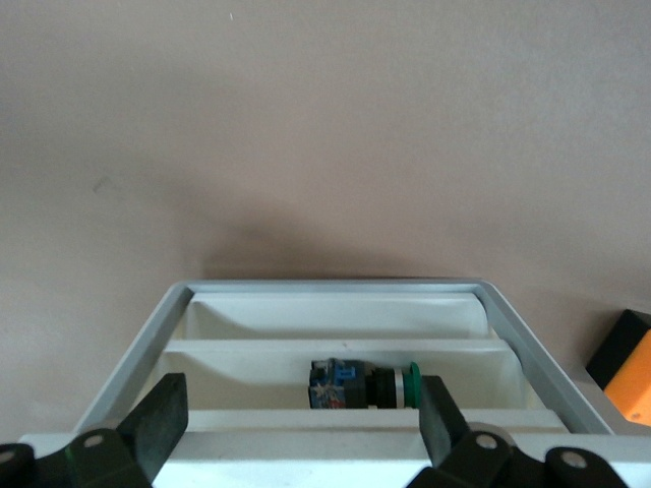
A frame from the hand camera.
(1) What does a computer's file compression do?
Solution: Makes files take less space
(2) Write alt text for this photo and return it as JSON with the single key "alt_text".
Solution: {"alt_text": "Wrist camera view of black gripper fingers above a white divided container holding a green-capped push button"}
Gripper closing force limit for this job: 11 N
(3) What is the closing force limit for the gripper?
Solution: The gripper's closing force limit is 11 N.
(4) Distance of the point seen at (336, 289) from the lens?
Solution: 35 centimeters.
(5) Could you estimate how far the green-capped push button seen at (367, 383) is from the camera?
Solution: 27 centimeters.
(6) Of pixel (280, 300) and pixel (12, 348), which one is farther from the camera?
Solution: Pixel (12, 348).
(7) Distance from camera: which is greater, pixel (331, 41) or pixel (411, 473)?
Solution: Pixel (331, 41).
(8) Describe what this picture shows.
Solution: Two black gripper fingers reach over a white, grey-rimmed container with divided sections, one of which holds a small black part with a green cap, on a plain beige-grey surface.
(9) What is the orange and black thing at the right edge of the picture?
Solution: It is a block-like object with an orange face and a black side, only partly in view.
